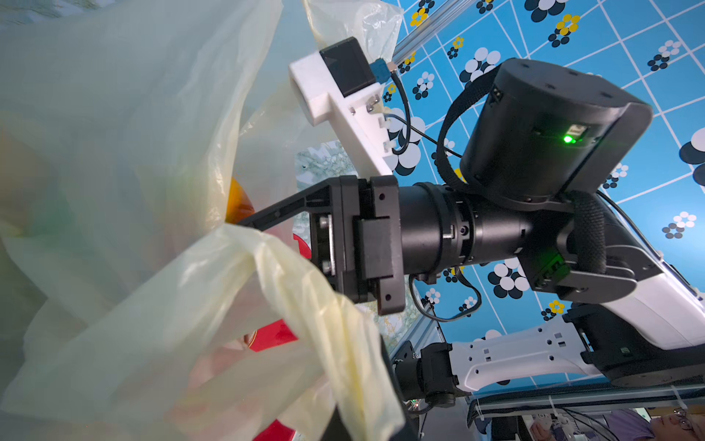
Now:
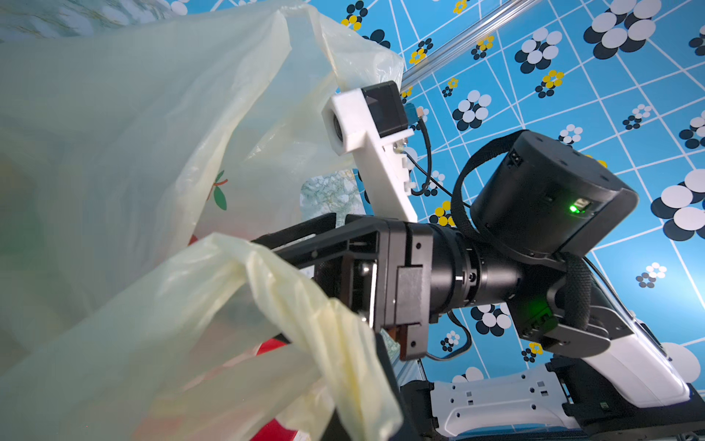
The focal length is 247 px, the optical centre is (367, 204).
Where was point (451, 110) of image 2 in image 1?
[458, 72]
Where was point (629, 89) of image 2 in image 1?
[655, 25]
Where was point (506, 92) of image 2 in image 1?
[516, 45]
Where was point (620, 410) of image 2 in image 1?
[643, 354]
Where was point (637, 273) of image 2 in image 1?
[664, 224]
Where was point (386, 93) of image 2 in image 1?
moved
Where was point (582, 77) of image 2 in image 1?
[601, 18]
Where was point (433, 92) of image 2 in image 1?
[437, 54]
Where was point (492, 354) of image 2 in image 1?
[511, 316]
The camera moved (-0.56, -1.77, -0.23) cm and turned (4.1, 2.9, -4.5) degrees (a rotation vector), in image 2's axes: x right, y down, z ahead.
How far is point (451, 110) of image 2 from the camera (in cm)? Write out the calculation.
Same point in image 1: (458, 72)
Lens distortion: small, but non-square pixels can throw off triangulation
Depth by eye ≈ 77.4 cm
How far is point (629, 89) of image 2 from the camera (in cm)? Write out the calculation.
Same point in image 1: (655, 25)
Lens distortion: small, but non-square pixels can throw off triangulation
Depth by eye ≈ 58.8 cm
